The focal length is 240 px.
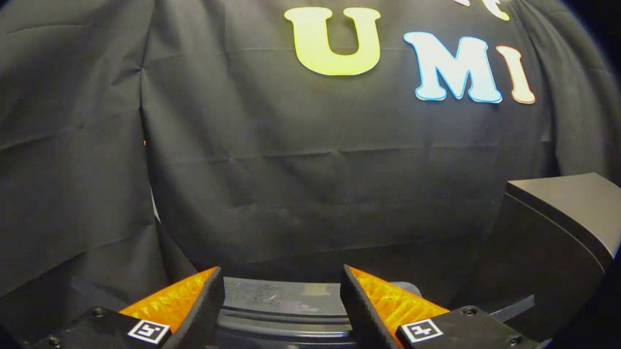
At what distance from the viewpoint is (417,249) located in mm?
805

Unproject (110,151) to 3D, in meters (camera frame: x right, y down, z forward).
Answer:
(-0.534, -0.077, 0.476)

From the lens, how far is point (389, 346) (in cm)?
6.2

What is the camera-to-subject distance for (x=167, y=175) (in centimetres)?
63.2

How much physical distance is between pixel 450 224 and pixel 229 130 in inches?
33.98

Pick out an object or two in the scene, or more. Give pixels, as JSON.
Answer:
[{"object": "lid", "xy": [283, 298]}, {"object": "washing machine", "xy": [288, 338]}]

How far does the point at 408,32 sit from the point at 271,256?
1.035 m

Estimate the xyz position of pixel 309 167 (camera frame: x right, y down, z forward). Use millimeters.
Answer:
(-2, -24, 747)

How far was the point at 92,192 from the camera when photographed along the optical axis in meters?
0.423

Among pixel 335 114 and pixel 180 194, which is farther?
pixel 335 114

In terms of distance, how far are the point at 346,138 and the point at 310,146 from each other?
11.8 cm

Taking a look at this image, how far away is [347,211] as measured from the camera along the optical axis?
2.544 feet

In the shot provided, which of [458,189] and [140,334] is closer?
[140,334]

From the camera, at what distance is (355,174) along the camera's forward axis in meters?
0.759

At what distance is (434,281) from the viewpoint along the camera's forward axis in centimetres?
83.3

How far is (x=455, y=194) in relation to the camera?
29.77 inches

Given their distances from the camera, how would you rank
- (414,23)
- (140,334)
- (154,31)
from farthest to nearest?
(414,23)
(154,31)
(140,334)

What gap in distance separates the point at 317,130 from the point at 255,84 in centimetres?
25.6
